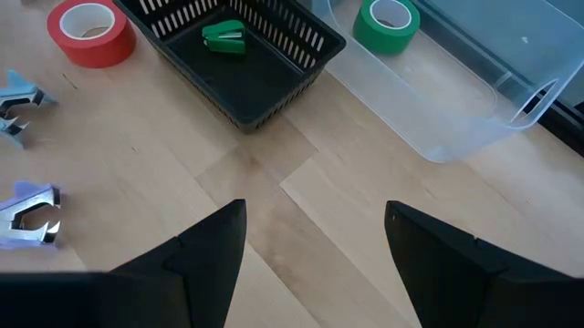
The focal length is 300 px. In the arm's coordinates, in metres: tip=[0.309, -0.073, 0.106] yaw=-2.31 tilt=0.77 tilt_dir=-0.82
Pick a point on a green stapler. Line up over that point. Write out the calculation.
Green stapler: at (224, 38)
Where the gripper would land: (291, 252)
Gap right in the picture ≈ -0.065 m
Gap up in the picture ≈ 0.188 m
Picture right, in the arm's axes = (cos(yaw), sin(yaw)) = (cos(-2.31), sin(-2.31)) = (-0.674, -0.739)
Picture up, in the arm's axes = (-sin(yaw), cos(yaw)) = (0.739, -0.674)
Move = gap right × picture right + gap up × picture up = -0.065 × (-0.674, -0.739) + 0.188 × (0.739, -0.674) = (0.183, -0.079) m
New position = tip + move = (0.309, -0.073) + (0.183, -0.079) = (0.492, -0.152) m
Distance to move = √(0.183² + (-0.079)²) = 0.199 m
Lined up already (within 0.02 m)? 0.199 ≥ 0.02, so no
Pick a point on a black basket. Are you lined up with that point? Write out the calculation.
Black basket: at (273, 67)
Where the gripper would land: (291, 252)
Gap right in the picture ≈ -0.018 m
Gap up in the picture ≈ 0.171 m
Picture right, in the arm's axes = (cos(yaw), sin(yaw)) = (cos(-2.31), sin(-2.31)) = (-0.674, -0.739)
Picture up, in the arm's axes = (-sin(yaw), cos(yaw)) = (0.739, -0.674)
Move = gap right × picture right + gap up × picture up = -0.018 × (-0.674, -0.739) + 0.171 × (0.739, -0.674) = (0.139, -0.102) m
New position = tip + move = (0.309, -0.073) + (0.139, -0.102) = (0.448, -0.175) m
Distance to move = √(0.139² + (-0.102)²) = 0.172 m
Lined up (within 0.02 m)? 0.172 ≥ 0.02, so no
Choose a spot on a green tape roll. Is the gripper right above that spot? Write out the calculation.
Green tape roll: at (388, 22)
Where the gripper would land: (291, 252)
Gap right in the picture ≈ 0.098 m
Gap up in the picture ≈ 0.227 m
Picture right, in the arm's axes = (cos(yaw), sin(yaw)) = (cos(-2.31), sin(-2.31)) = (-0.674, -0.739)
Picture up, in the arm's axes = (-sin(yaw), cos(yaw)) = (0.739, -0.674)
Move = gap right × picture right + gap up × picture up = 0.098 × (-0.674, -0.739) + 0.227 × (0.739, -0.674) = (0.102, -0.225) m
New position = tip + move = (0.309, -0.073) + (0.102, -0.225) = (0.411, -0.298) m
Distance to move = √(0.102² + (-0.225)²) = 0.247 m
Lined up (within 0.02 m)? 0.247 ≥ 0.02, so no
